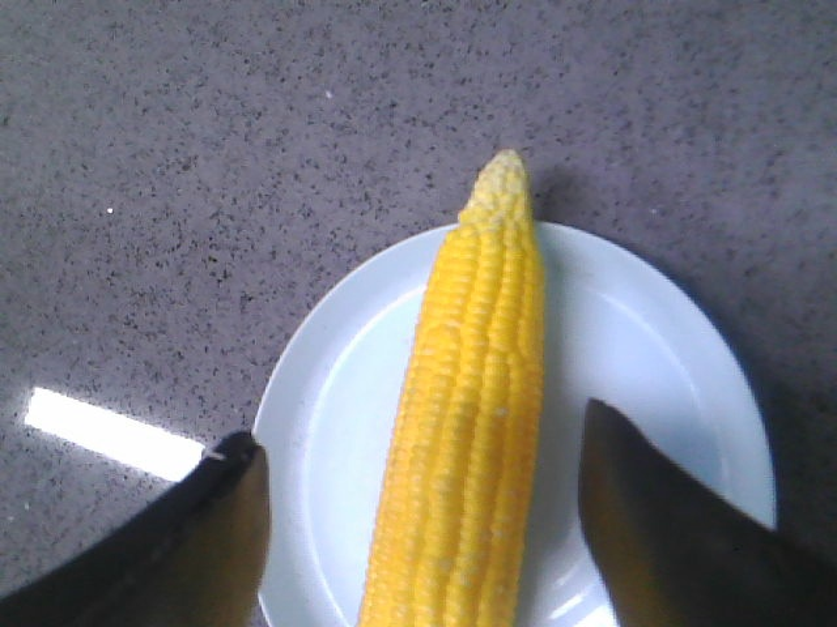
If you want to line up with the plate seen at [632, 345], is it a left or a right move?
=> For the plate seen at [632, 345], it's right.
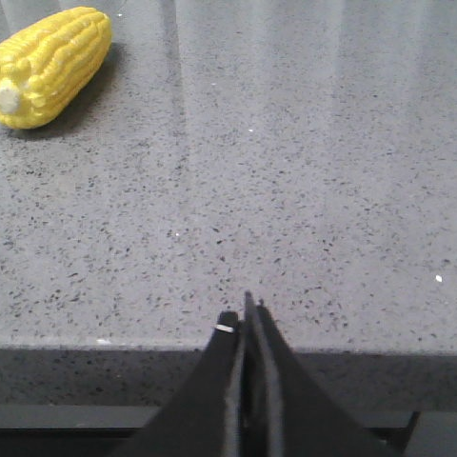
If you want to line up with the corn seen at [36, 70], is it a left or a right move?
=> For the corn seen at [36, 70], it's left.
